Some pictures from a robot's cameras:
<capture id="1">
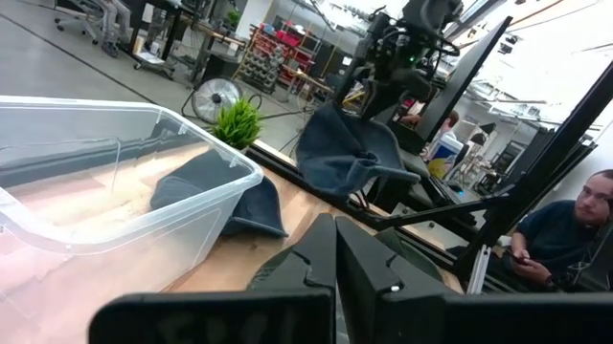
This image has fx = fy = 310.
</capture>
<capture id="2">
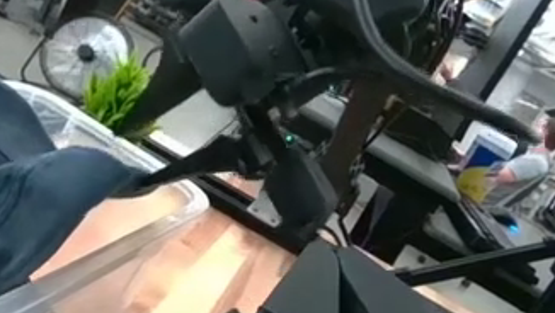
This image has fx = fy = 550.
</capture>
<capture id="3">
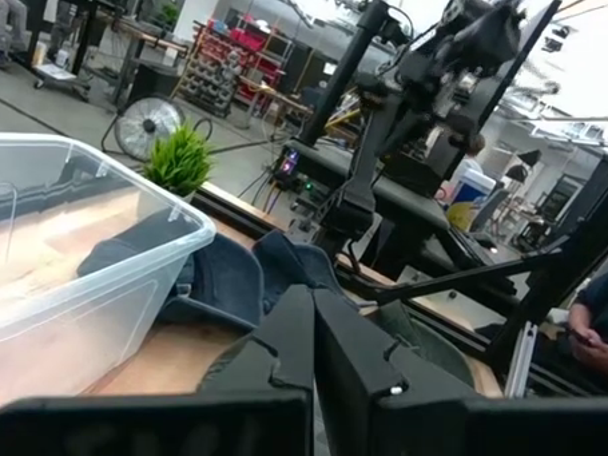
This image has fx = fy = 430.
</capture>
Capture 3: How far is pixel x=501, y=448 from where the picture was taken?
Approximately 3.9 centimeters.
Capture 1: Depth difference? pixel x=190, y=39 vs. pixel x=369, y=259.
419.1 centimeters more distance.
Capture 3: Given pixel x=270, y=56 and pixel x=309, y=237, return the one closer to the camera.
pixel x=309, y=237
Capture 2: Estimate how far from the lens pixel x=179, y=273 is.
53.1 centimeters.
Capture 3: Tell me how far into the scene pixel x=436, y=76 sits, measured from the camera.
Looks like 58.0 centimeters.
